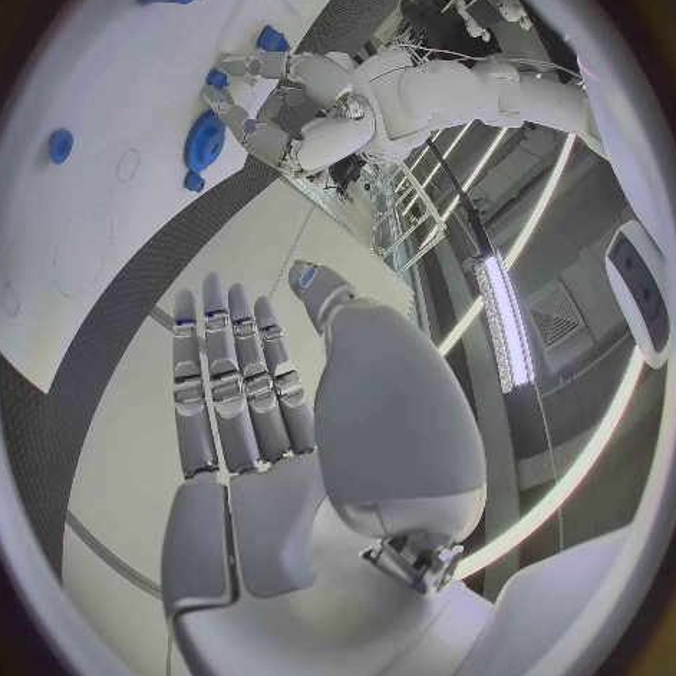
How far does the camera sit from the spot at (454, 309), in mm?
2093 millimeters.
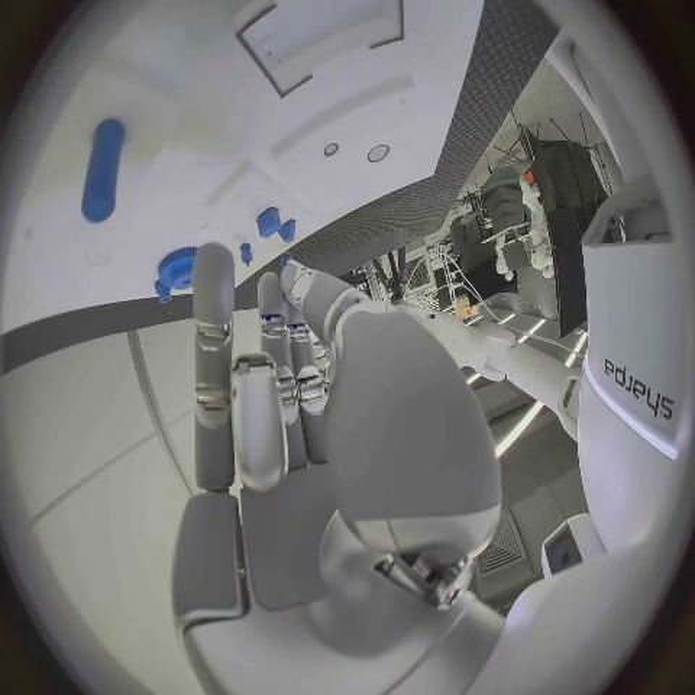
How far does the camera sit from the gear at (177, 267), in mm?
160 millimeters.
